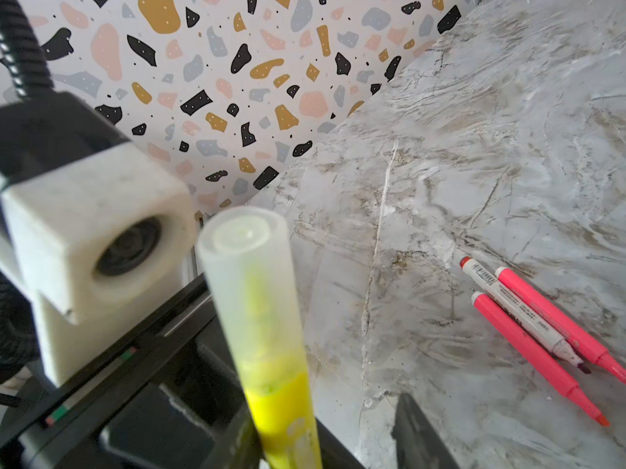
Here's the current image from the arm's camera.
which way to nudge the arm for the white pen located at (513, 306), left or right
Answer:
right
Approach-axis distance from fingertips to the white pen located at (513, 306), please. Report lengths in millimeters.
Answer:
162
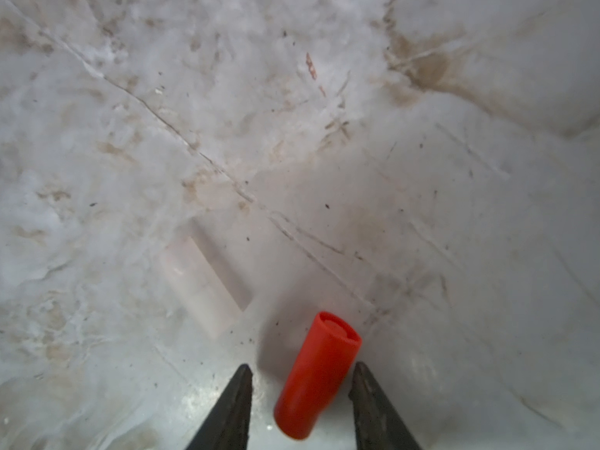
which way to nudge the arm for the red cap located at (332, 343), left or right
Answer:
right
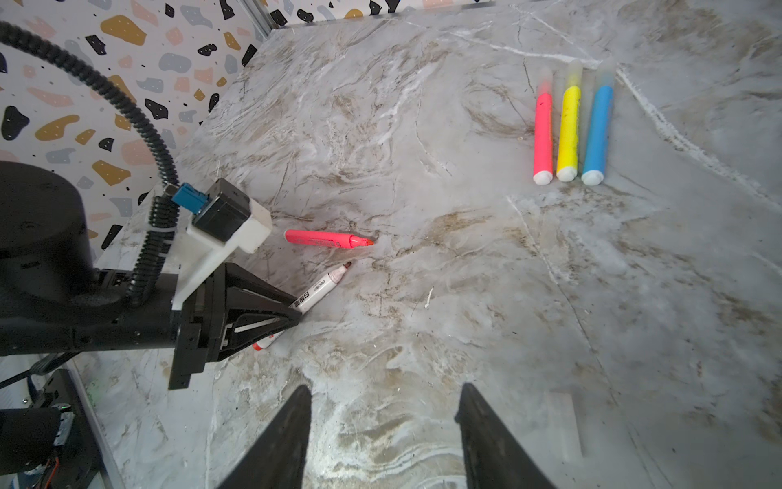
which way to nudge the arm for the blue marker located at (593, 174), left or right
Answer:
right
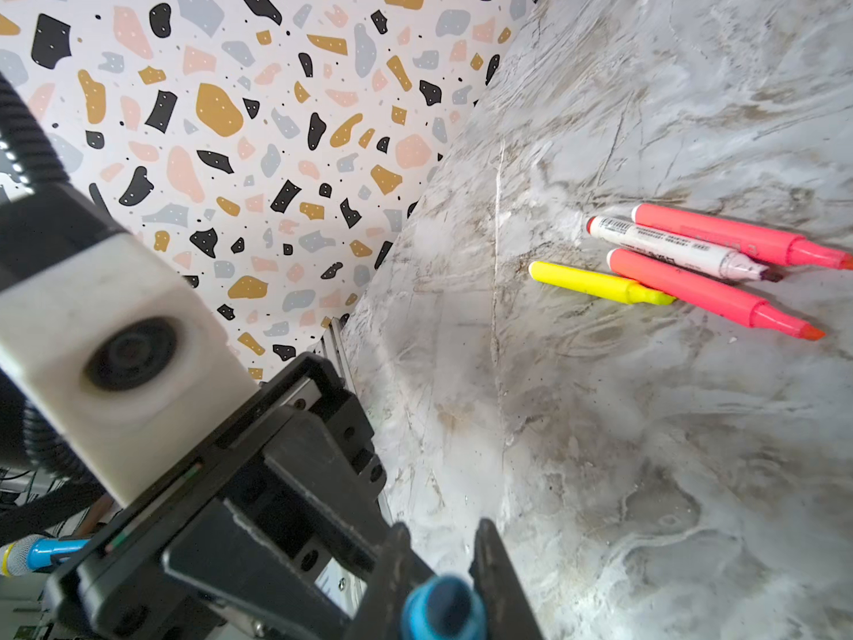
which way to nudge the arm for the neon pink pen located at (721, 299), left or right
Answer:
right
